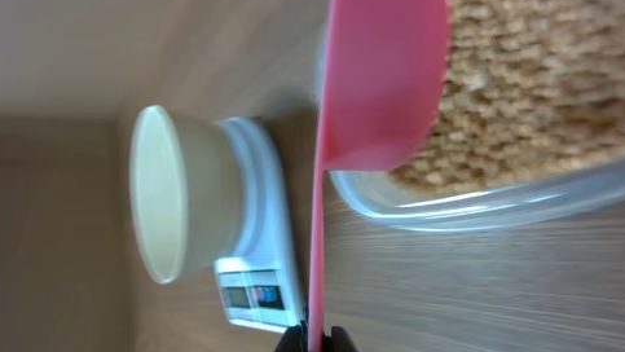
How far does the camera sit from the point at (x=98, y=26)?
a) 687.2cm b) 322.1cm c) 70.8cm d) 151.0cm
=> c) 70.8cm
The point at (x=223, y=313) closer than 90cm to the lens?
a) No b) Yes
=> b) Yes
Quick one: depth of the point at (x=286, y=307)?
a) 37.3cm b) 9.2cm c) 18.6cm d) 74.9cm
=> a) 37.3cm
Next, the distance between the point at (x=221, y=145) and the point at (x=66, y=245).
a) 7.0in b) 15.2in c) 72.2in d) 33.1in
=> d) 33.1in
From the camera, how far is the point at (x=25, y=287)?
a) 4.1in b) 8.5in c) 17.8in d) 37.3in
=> d) 37.3in
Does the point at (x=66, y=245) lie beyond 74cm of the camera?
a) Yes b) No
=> a) Yes
